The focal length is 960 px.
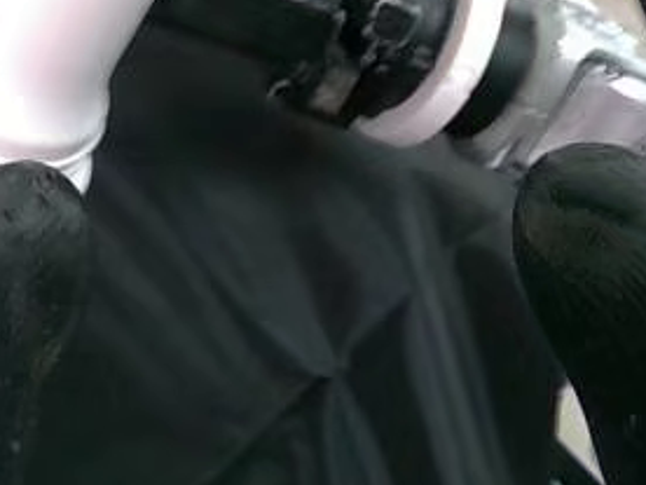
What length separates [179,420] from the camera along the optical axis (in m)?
0.246

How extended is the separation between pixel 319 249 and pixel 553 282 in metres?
0.227

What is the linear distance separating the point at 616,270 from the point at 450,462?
24.2cm

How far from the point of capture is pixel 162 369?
25.3 centimetres

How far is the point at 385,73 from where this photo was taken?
27.5 cm

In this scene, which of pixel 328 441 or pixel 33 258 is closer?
pixel 33 258

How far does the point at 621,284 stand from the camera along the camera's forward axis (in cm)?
8.3

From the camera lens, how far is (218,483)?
0.242 m

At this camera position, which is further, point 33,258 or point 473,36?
point 473,36

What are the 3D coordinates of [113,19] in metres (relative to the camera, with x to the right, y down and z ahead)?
(-0.047, -0.050, 0.205)

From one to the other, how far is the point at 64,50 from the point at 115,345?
0.081 metres

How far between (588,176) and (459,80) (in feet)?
0.605

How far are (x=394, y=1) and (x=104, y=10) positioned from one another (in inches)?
3.55

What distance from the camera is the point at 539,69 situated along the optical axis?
0.957 ft

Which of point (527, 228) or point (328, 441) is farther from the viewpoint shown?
point (328, 441)

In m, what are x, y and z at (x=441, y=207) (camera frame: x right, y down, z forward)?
(0.047, -0.015, 0.392)

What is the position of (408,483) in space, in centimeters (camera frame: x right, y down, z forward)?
(2.5, 7.1, 29.5)

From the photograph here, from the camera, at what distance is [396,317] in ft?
1.082

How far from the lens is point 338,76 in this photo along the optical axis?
278 millimetres

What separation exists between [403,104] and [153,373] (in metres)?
0.107

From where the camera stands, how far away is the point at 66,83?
21.1 centimetres
